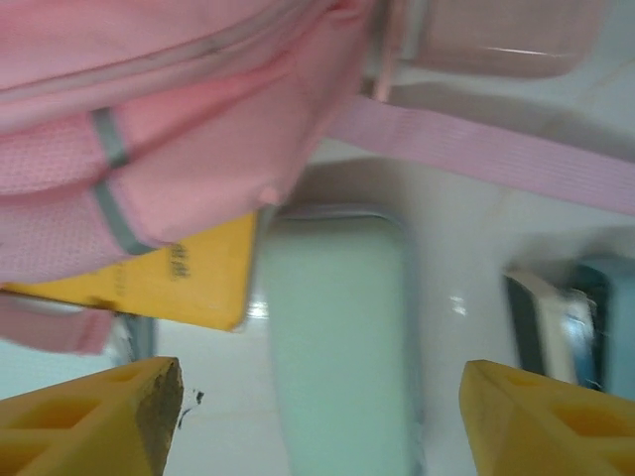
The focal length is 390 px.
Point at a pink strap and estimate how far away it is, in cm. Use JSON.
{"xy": [496, 154], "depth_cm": 20.5}
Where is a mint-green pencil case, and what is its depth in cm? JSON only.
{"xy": [342, 337], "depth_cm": 19.2}
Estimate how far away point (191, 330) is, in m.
0.246
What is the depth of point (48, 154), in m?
0.162
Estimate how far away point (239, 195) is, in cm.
15.2
